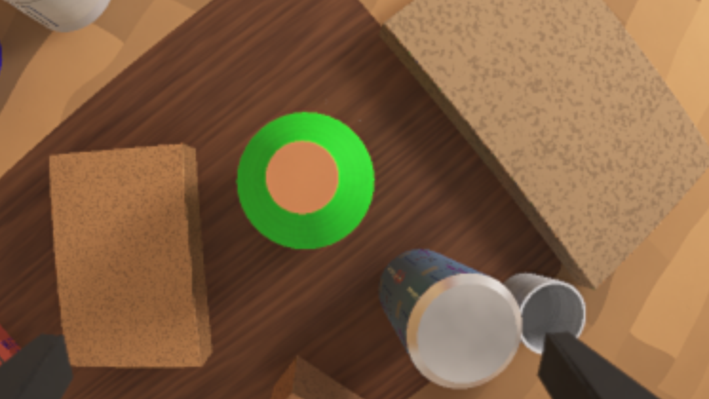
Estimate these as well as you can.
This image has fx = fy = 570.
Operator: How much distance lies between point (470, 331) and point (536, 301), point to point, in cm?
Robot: Approximately 15.5cm.
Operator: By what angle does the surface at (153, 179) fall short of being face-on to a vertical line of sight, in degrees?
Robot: Approximately 0°.
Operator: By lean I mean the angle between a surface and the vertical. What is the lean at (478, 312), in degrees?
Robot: Approximately 90°.
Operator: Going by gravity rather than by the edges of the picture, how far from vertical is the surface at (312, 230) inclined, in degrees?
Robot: Approximately 37°.
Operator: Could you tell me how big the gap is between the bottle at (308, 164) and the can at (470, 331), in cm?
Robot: Approximately 3.9cm.
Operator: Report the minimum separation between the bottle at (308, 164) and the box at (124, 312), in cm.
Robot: Approximately 4.0cm.
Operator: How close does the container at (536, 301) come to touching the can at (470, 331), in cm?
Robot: Approximately 2.6cm.
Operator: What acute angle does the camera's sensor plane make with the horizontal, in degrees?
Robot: Approximately 3°.
